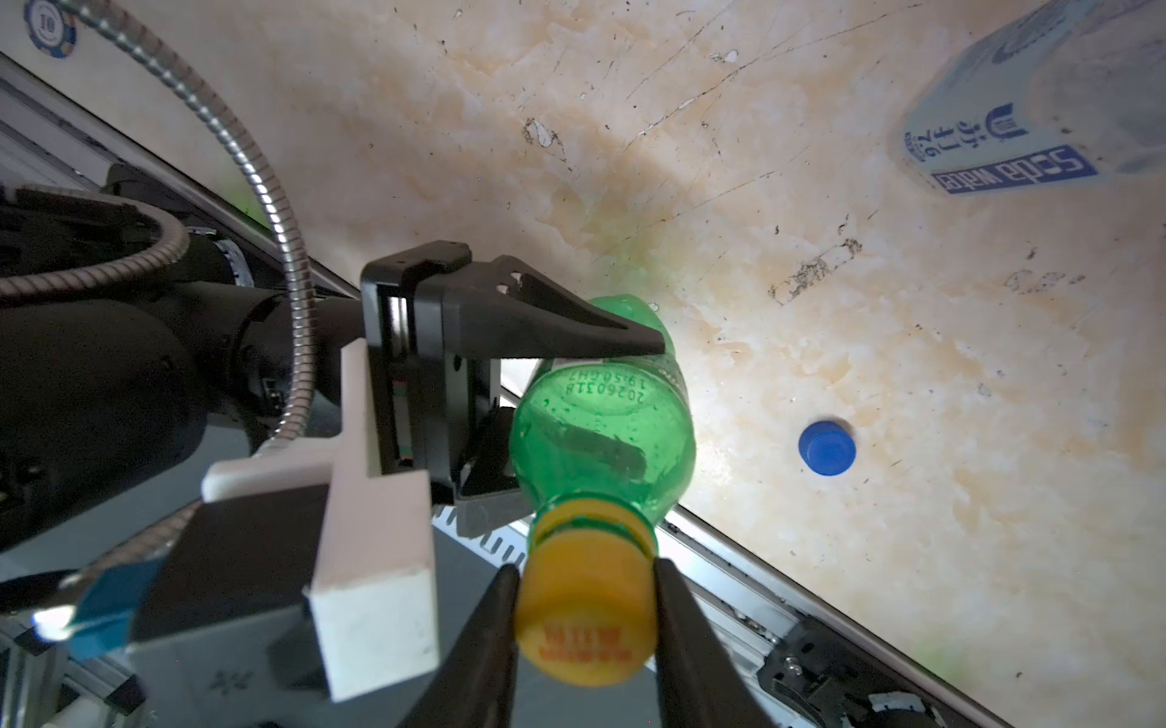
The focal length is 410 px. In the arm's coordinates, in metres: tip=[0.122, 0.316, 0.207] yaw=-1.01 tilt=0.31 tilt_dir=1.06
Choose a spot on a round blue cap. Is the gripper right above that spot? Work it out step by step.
Round blue cap: pixel (828, 451)
Spot straight below the gripper: (589, 590)
Error right in the image ≈ 0.131 m
Error up in the image ≈ -0.040 m, after correcting for the viewing angle (in raw pixels, the point is above the landing spot)
Image right, in the arm's axes = (cos(yaw), sin(yaw)) = (cos(-1.01), sin(-1.01)) = (0.532, -0.847)
Image up, in the arm's axes = (-sin(yaw), cos(yaw)) = (0.847, 0.532)
Move = error right * image right + error up * image up = 0.131 * (0.532, -0.847) + (-0.040) * (0.847, 0.532) = (0.036, -0.132) m
Target = tip + move = (0.122, 0.316) + (0.036, -0.132) = (0.158, 0.184) m
Distance to move = sqrt(0.036^2 + (-0.132)^2) = 0.137 m
Lined up (within 0.02 m)? 0.137 >= 0.02, so no
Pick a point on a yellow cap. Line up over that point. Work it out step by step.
Yellow cap: pixel (585, 613)
Spot straight below the gripper: (589, 590)
Error right in the image ≈ 0.002 m
Error up in the image ≈ 0.008 m, after correcting for the viewing angle (in raw pixels, the point is below the landing spot)
Image right, in the arm's axes = (cos(yaw), sin(yaw)) = (cos(-1.01), sin(-1.01)) = (0.532, -0.847)
Image up, in the arm's axes = (-sin(yaw), cos(yaw)) = (0.847, 0.532)
Move = error right * image right + error up * image up = 0.002 * (0.532, -0.847) + 0.008 * (0.847, 0.532) = (0.008, 0.003) m
Target = tip + move = (0.122, 0.316) + (0.008, 0.003) = (0.130, 0.319) m
Distance to move = sqrt(0.008^2 + 0.003^2) = 0.009 m
Already lined up (within 0.02 m)? 0.009 < 0.02, so yes
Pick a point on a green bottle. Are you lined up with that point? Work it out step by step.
Green bottle: pixel (601, 435)
Spot straight below the gripper: (589, 590)
Error right in the image ≈ -0.001 m
Error up in the image ≈ 0.025 m
Image right, in the arm's axes = (cos(yaw), sin(yaw)) = (cos(-1.01), sin(-1.01)) = (0.532, -0.847)
Image up, in the arm's axes = (-sin(yaw), cos(yaw)) = (0.847, 0.532)
Move = error right * image right + error up * image up = -0.001 * (0.532, -0.847) + 0.025 * (0.847, 0.532) = (0.021, 0.014) m
Target = tip + move = (0.122, 0.316) + (0.021, 0.014) = (0.143, 0.330) m
Distance to move = sqrt(0.021^2 + 0.014^2) = 0.025 m
Lined up (within 0.02 m)? 0.025 >= 0.02, so no
